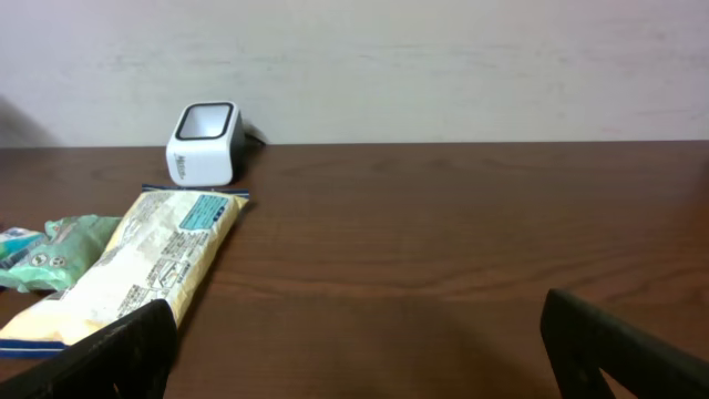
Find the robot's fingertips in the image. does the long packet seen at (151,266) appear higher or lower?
Higher
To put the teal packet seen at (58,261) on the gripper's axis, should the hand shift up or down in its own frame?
Down
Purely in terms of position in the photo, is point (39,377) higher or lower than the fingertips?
Lower
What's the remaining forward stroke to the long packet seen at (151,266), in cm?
19.2 centimetres
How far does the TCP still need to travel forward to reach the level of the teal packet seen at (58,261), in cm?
20.0 centimetres
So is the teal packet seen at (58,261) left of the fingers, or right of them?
Left
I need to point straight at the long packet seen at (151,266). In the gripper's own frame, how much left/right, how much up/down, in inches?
Left by 7.1 inches / down by 4.6 inches
